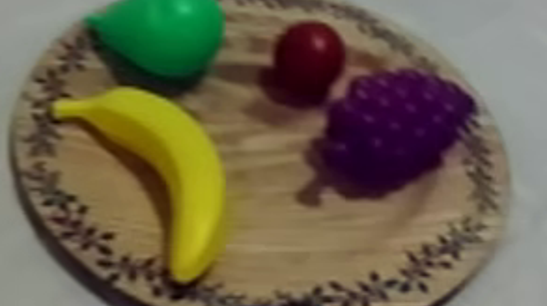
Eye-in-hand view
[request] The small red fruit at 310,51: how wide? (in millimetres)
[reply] 46 mm
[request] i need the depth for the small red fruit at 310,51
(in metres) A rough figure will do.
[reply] 0.47 m
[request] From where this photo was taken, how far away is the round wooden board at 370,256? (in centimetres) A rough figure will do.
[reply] 41 cm
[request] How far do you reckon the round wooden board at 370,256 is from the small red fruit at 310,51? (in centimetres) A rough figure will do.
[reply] 15 cm
